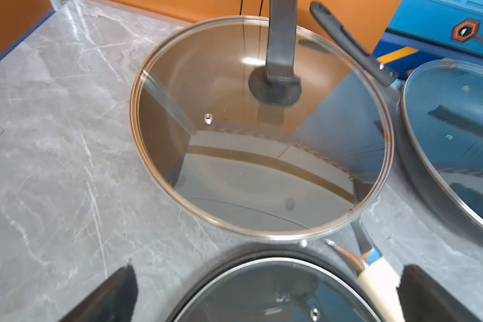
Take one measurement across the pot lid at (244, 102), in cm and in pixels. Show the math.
True span ≈ 30.2 cm
Endpoints: (190, 26), (333, 228)
Span in pixels = √((333 − 190)² + (228 − 26)²) = 247 px
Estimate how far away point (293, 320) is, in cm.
27.9
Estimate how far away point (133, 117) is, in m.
0.275
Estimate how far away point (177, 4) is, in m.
0.540
